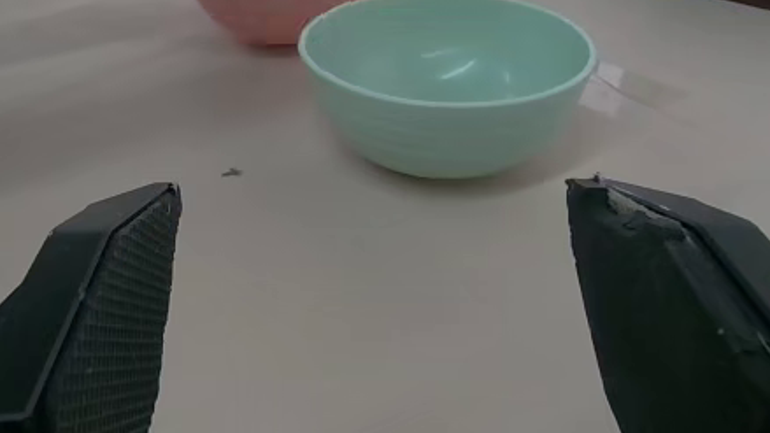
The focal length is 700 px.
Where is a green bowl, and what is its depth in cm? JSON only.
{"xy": [446, 85], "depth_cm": 36.6}
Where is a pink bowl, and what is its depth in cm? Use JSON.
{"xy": [258, 14], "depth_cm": 40.5}
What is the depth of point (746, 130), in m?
0.339
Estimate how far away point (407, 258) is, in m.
0.265
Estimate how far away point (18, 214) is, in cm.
30.2
